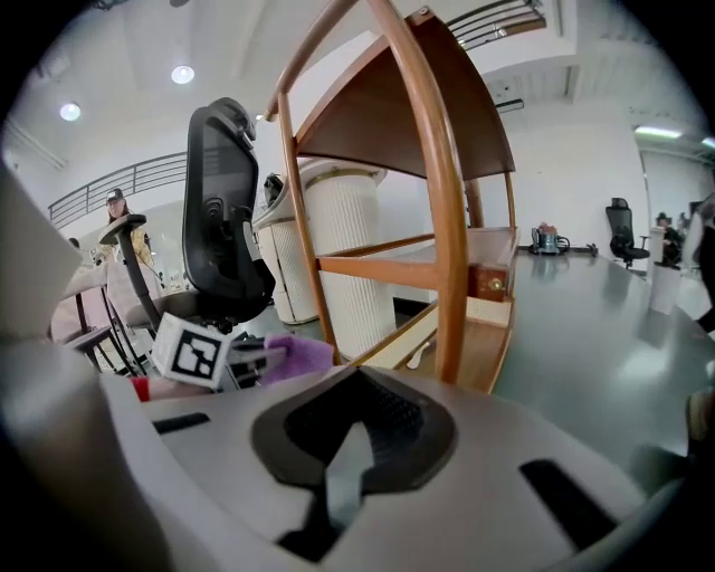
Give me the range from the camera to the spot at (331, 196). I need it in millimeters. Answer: 487 mm
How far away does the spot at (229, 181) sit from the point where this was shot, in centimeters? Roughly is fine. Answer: 47 cm
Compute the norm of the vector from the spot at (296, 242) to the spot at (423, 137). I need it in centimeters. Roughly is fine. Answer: 100 cm
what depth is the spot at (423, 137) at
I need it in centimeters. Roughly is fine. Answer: 7 cm
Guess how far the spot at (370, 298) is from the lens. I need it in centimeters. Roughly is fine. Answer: 58 cm
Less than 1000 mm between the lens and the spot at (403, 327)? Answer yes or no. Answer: yes
